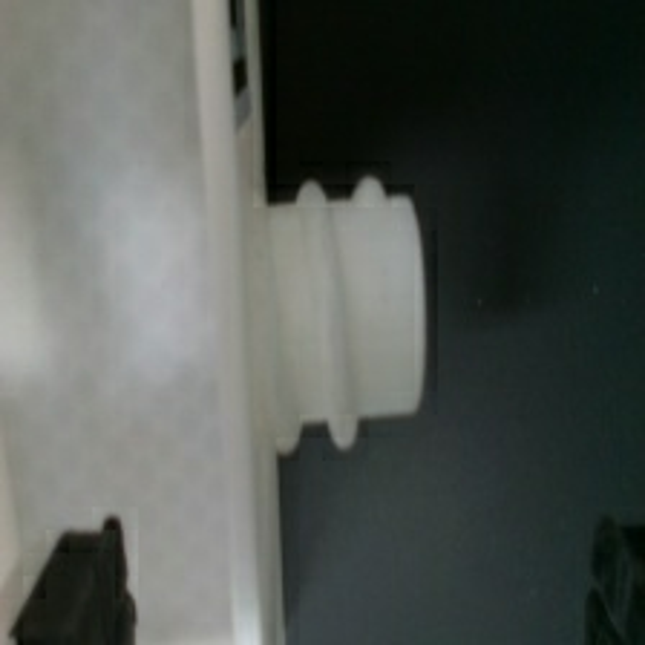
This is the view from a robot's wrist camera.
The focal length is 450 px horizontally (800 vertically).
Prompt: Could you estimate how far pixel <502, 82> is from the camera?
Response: 0.100 m

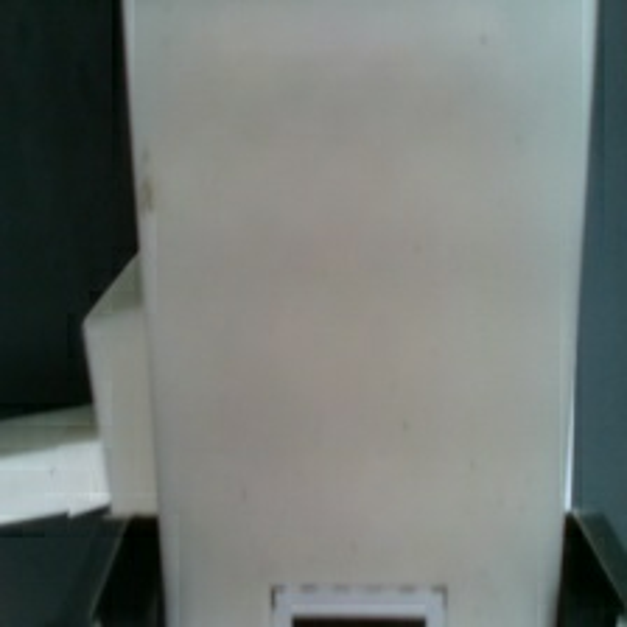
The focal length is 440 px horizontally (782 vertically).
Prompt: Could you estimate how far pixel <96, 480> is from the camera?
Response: 0.245 m

